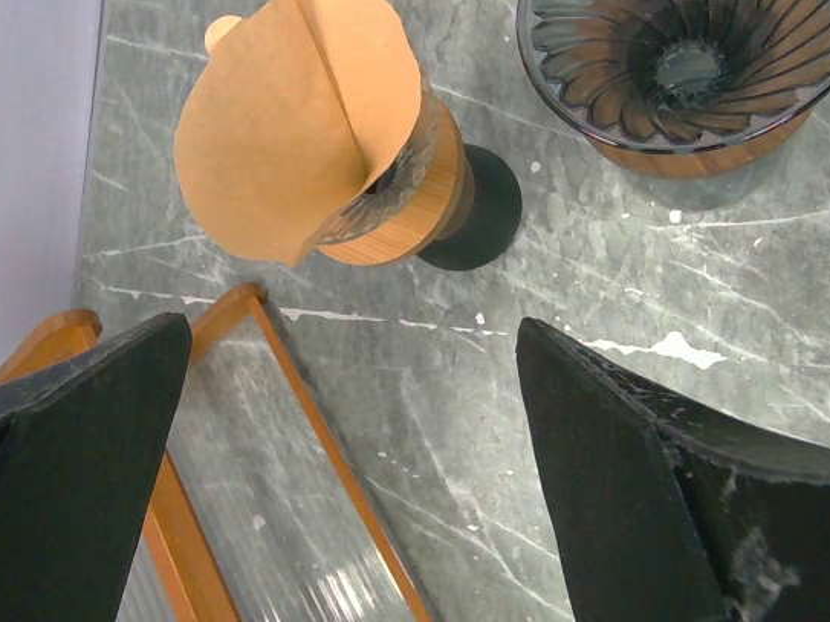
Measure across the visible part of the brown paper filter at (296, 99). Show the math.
True span ≈ 10.9 cm
Edges: (191, 211), (387, 3)
Span in the image = sqrt((387 - 191)^2 + (211 - 3)^2) = 286 px
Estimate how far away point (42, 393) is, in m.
0.096
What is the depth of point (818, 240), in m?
0.332
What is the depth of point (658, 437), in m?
0.081
